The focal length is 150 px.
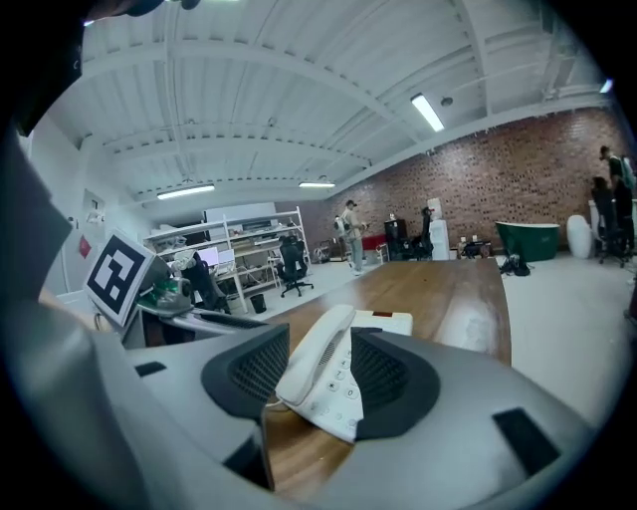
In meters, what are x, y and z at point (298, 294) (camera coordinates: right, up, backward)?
(-0.392, -0.765, -2.684)

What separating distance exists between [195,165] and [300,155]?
201.3cm

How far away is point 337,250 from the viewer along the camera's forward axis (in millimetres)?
5076

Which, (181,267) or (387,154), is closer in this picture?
(181,267)

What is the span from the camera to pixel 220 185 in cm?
299.6

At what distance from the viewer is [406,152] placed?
2.734m

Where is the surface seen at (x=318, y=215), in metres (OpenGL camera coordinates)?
(-0.056, 1.373, -5.495)

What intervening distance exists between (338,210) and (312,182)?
1599 millimetres

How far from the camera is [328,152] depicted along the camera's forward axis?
2841 millimetres

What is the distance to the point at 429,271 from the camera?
0.563 metres

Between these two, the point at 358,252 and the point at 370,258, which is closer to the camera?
the point at 358,252

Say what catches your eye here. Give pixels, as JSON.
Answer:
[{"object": "handset", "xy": [316, 350]}]

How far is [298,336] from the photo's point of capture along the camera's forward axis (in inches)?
14.91

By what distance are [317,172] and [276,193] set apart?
1284 millimetres

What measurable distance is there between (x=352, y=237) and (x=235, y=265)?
7.392 feet

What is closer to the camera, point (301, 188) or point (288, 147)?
point (288, 147)

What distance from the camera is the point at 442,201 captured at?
8.054ft

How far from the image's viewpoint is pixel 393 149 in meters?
2.996
